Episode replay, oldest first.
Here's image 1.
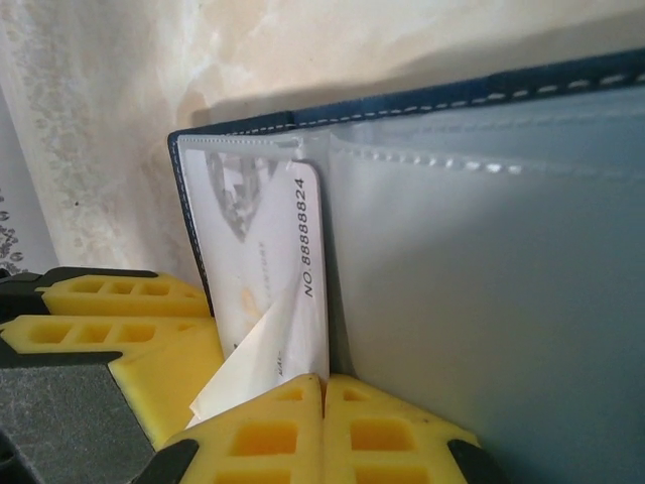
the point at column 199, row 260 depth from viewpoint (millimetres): 130
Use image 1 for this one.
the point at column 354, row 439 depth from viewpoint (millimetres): 70
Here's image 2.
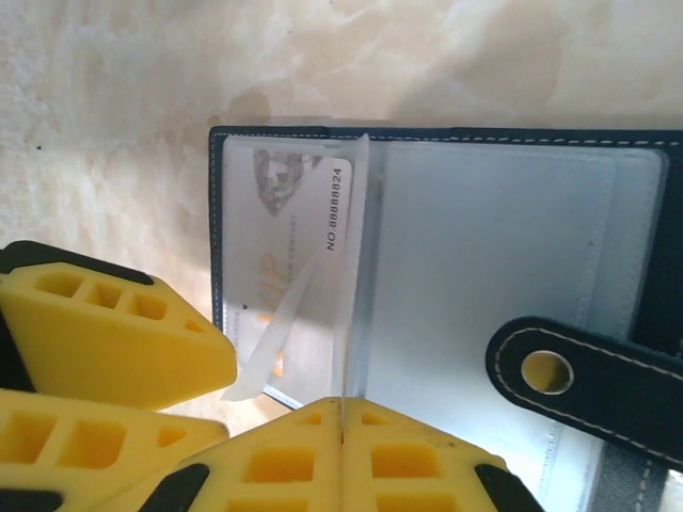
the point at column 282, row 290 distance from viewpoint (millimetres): 150
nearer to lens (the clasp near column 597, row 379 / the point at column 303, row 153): clasp near column 597, row 379
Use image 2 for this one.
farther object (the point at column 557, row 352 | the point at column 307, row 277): point at column 307, row 277
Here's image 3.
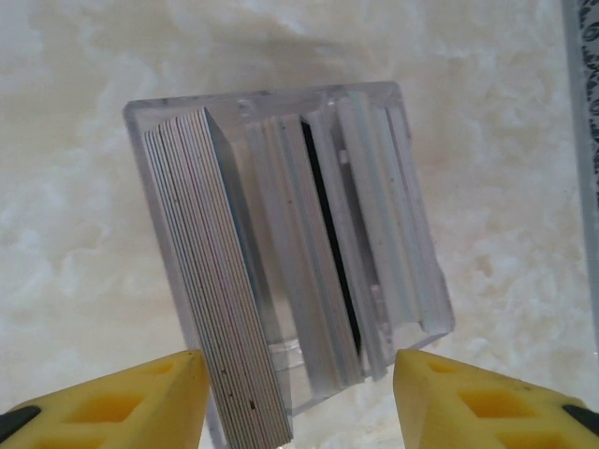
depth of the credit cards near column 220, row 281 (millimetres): 91
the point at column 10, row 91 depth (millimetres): 147
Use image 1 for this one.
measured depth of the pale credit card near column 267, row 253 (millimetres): 95
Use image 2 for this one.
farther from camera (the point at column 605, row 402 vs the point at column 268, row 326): point at column 268, row 326
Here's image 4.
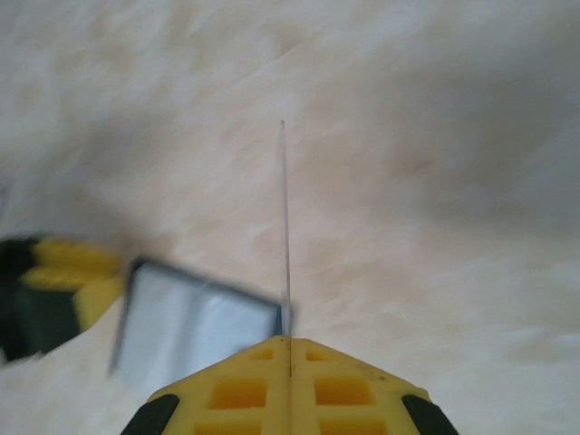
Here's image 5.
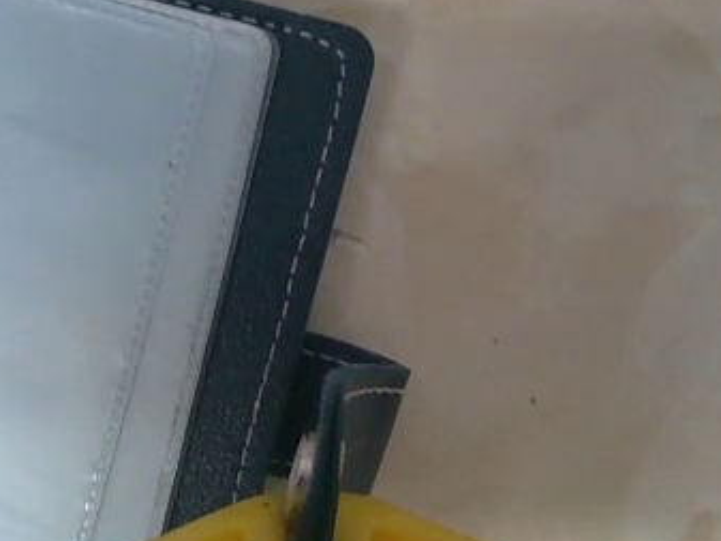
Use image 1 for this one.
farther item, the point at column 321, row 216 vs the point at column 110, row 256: point at column 110, row 256
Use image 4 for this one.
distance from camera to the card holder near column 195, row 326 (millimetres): 265
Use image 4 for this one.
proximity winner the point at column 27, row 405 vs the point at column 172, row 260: point at column 172, row 260
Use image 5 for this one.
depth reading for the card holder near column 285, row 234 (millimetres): 117
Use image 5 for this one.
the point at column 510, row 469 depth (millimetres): 126
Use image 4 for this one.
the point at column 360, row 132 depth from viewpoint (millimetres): 234
